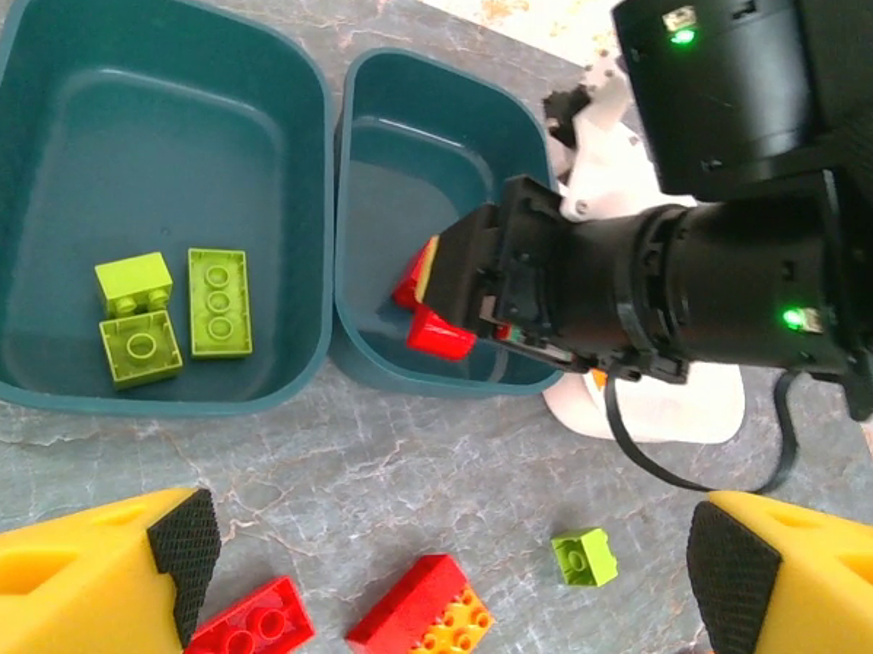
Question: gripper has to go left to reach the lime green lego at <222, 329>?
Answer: Yes

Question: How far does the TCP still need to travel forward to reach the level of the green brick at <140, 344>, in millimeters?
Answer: 185

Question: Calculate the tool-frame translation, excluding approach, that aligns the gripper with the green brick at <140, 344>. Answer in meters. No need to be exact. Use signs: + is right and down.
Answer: (-0.16, 0.07)

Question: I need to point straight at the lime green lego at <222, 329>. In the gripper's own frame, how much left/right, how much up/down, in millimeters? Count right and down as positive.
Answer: (-131, 81)

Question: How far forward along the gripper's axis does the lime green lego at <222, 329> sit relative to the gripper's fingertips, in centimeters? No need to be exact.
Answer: 21

